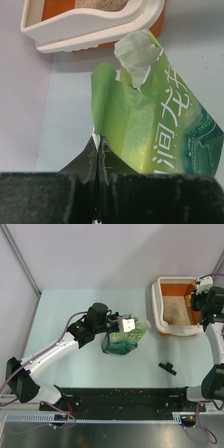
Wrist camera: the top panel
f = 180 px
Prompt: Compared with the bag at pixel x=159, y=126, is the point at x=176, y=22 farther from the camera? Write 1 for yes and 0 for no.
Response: 1

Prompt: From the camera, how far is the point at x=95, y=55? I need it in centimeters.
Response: about 54.0 cm

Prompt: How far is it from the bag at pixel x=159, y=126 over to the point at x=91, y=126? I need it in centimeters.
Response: about 33.5 cm

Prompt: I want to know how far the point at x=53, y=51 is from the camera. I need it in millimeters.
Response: about 495 mm

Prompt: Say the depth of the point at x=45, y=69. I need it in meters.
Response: about 0.628 m

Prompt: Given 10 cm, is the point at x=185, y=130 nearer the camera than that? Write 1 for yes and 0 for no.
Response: 0

